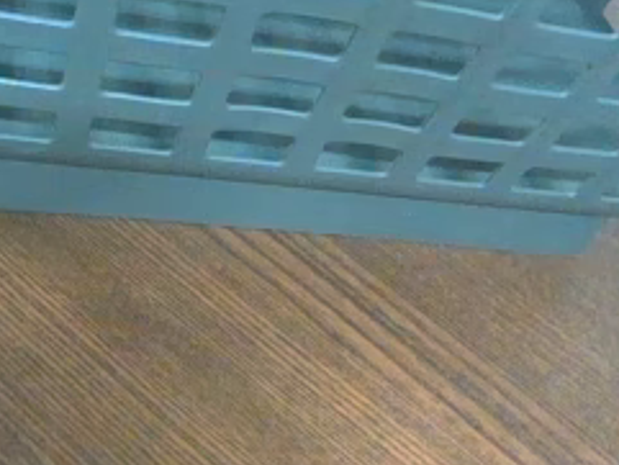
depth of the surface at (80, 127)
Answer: About 23.6 centimetres from the camera.
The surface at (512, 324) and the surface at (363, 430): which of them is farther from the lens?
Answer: The surface at (512, 324) is more distant.
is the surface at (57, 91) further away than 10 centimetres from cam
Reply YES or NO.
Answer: YES
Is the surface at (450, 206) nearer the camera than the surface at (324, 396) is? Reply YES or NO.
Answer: NO
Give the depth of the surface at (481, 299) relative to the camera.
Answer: 32.8 centimetres, roughly.
